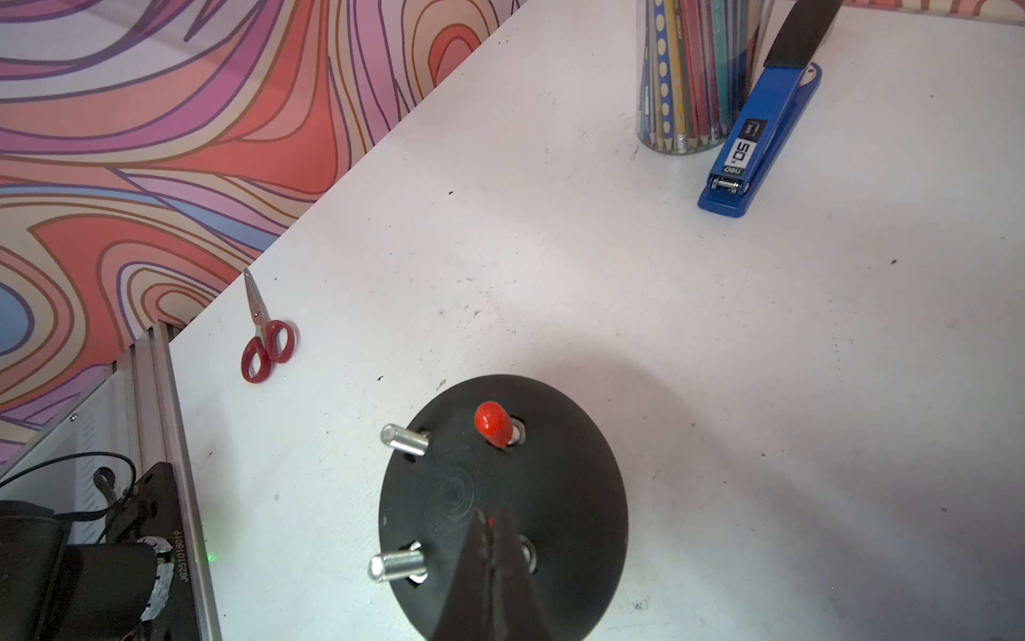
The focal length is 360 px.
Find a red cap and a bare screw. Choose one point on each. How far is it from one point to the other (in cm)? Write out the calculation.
Red cap: at (493, 421), depth ≈ 13.0 cm
Bare screw: at (403, 439), depth ≈ 14.8 cm
Gap across the image ≈ 3.9 cm
Depth gap = 14.8 − 13.0 = 1.8 cm
Total distance = √(gap across the image² + depth gap²) = √(3.9² + 1.8²) = 4.3 cm
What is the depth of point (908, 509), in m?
0.179
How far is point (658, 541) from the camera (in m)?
0.206
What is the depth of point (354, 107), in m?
0.491
